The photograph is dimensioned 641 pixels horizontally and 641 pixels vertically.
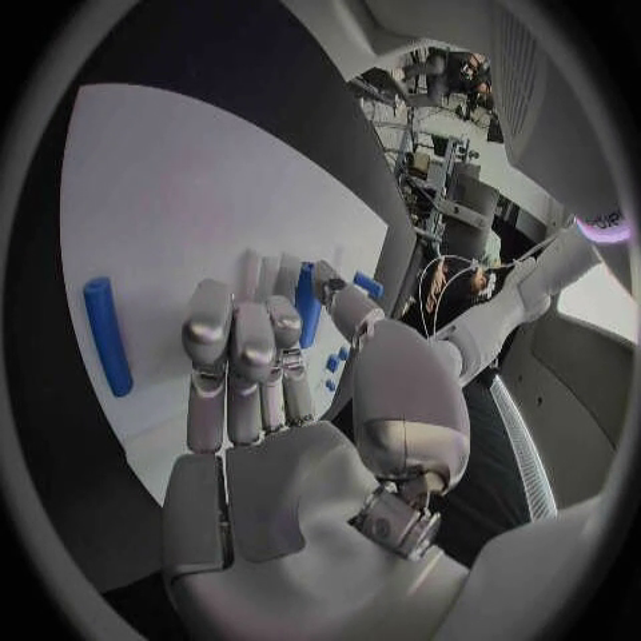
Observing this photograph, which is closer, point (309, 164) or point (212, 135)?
point (212, 135)

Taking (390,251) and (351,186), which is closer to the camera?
(351,186)

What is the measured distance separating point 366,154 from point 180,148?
0.661ft

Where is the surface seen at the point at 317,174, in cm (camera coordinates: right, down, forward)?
(0.1, -10.0, 13.7)

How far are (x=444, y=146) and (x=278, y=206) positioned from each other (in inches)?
66.65

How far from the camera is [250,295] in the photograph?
0.132 metres

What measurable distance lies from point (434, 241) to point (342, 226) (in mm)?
1203

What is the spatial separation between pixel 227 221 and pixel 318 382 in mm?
265

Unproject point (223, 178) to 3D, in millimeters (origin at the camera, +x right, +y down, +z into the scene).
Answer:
(-53, -65, 84)

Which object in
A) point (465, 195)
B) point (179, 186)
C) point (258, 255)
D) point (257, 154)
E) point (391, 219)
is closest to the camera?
point (179, 186)

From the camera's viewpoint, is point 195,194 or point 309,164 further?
point 309,164

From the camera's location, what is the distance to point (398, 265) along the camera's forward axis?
0.500 m

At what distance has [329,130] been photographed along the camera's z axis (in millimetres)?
126

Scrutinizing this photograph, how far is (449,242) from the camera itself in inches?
39.71

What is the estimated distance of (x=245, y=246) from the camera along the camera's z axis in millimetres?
113

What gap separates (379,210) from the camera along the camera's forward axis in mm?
265

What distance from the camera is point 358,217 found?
216 millimetres

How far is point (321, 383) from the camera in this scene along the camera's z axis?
33.0 centimetres

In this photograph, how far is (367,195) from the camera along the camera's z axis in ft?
0.719

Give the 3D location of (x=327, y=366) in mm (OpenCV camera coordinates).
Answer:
(20, 62, 296)

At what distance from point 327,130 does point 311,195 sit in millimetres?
52

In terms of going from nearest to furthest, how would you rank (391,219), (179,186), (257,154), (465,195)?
(179,186) → (257,154) → (391,219) → (465,195)

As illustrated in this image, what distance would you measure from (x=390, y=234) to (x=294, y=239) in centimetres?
28.0
